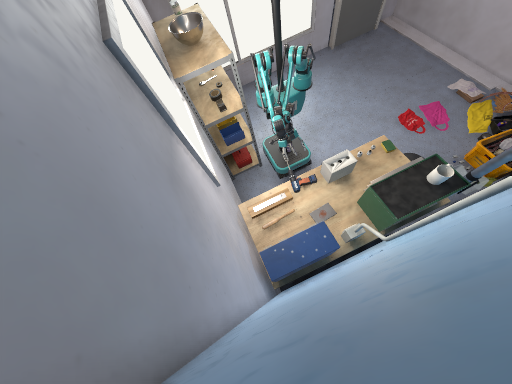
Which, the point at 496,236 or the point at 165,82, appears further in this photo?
the point at 165,82

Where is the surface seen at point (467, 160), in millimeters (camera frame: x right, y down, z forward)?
(2417, -360, 2286)

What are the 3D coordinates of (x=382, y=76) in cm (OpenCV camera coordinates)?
(191.5, -174.9, 302.9)

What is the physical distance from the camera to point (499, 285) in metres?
0.058

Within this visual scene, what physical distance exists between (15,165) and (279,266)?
3.394 ft

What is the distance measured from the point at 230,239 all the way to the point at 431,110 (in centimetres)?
328.7

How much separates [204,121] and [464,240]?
1908mm

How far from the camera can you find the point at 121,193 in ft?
0.830

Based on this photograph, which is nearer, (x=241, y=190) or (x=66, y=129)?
(x=66, y=129)

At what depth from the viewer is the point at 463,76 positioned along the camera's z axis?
2.782 m

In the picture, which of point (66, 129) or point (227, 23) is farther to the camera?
point (227, 23)

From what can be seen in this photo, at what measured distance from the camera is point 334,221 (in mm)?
1389

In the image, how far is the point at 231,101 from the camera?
1.866 m

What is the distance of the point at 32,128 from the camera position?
0.573 feet

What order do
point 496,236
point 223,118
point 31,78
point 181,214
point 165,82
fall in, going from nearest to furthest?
point 496,236, point 31,78, point 181,214, point 165,82, point 223,118

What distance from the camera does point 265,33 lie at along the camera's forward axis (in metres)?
2.984

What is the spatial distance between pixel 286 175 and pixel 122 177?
2.321 meters

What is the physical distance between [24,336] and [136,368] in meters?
0.090

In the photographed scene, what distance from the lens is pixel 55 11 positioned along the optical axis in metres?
0.304

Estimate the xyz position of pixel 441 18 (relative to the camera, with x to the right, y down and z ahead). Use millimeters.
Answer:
(2713, -2538, 2926)

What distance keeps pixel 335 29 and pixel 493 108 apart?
240.6 centimetres

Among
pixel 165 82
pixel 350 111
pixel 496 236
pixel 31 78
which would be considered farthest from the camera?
pixel 350 111

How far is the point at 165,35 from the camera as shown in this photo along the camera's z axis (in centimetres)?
164.5
